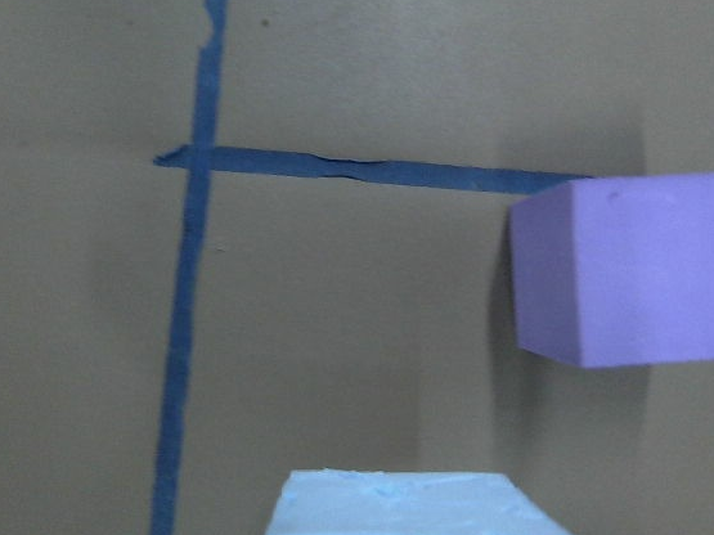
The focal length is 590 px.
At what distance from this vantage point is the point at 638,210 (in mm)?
190

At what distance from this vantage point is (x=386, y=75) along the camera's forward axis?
244 mm

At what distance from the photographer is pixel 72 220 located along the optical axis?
0.233 meters

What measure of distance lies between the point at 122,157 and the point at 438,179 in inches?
5.01

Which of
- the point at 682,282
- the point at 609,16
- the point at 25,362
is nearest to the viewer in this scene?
the point at 682,282

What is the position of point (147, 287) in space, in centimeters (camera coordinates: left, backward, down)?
(8.4, -23.5, 0.8)

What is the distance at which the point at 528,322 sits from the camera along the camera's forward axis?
0.758ft

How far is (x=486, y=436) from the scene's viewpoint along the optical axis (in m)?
0.245

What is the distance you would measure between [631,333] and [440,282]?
77 mm

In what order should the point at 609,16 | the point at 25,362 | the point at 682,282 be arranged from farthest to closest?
the point at 609,16
the point at 25,362
the point at 682,282

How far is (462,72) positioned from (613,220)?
0.312 feet

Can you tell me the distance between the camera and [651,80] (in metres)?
0.253

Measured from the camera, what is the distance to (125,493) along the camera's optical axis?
0.233 meters

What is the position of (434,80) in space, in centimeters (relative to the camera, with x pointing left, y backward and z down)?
(-3.2, -24.6, -7.7)

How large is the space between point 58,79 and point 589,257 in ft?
0.688

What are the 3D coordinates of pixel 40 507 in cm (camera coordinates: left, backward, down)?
(12.5, -23.0, 9.5)

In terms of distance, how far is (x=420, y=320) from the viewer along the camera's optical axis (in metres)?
0.244

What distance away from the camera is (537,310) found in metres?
0.221

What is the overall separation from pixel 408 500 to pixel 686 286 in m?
0.118

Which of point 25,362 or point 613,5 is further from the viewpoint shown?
point 613,5

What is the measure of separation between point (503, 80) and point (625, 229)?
91 mm

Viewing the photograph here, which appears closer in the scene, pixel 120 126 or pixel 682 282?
pixel 682 282
